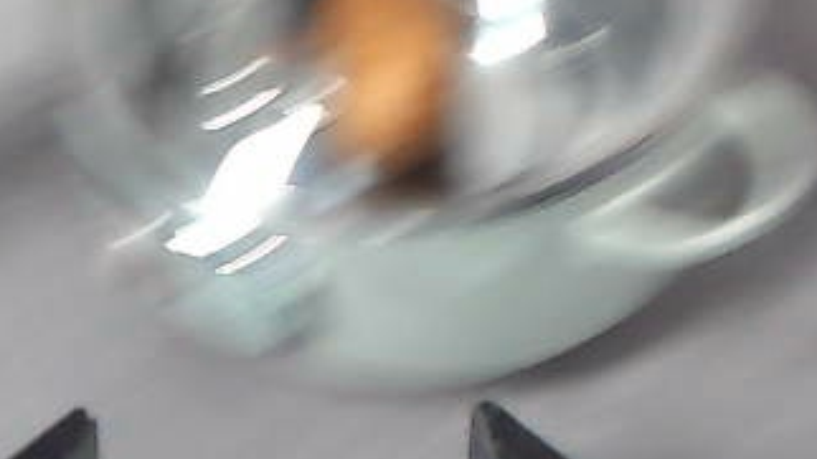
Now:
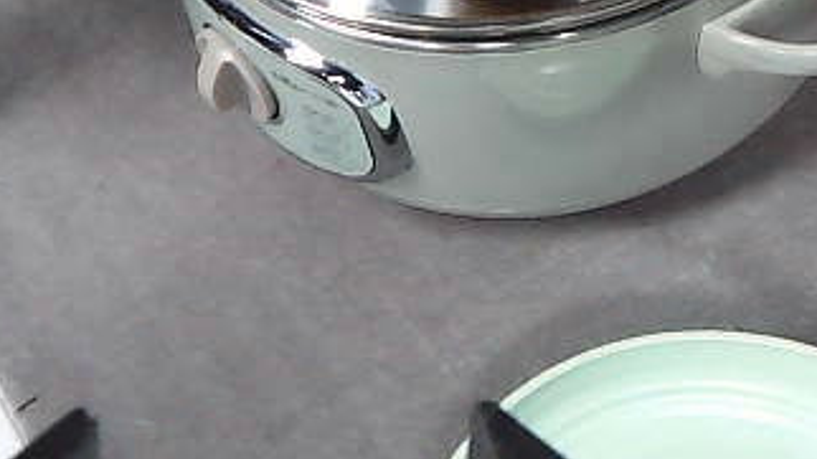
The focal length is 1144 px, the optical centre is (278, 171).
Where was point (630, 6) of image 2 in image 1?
[524, 193]
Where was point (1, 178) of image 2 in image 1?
out of view
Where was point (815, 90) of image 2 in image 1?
[692, 262]
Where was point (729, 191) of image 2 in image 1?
[618, 358]
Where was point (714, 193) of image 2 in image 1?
[604, 361]
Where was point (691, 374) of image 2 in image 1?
out of view
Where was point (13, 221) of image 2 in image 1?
out of view
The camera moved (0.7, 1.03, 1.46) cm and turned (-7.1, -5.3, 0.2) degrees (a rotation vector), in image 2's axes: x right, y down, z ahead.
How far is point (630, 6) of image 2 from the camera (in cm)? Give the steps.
Match in image 1: (524, 193)
Lens distortion: small
With the camera's turn undone = (524, 193) rotated by (7.1, 5.3, -0.2) degrees = (639, 48)
Disparity in y = 48 - 6 = 42 px
Pixels from centre = 48 - 171 = -123 px
Depth = (focal length * move down - pixels from centre * move ahead) / disparity = (1144 * 1.03 - (-123) * 1.46) / 42 = (1178.32 - (-179.58)) / 42 = 1357.9 / 42 = 32.3 cm
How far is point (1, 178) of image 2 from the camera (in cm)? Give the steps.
Match in image 1: out of view, so can't triangulate
Estimated depth ~ 51.0 cm
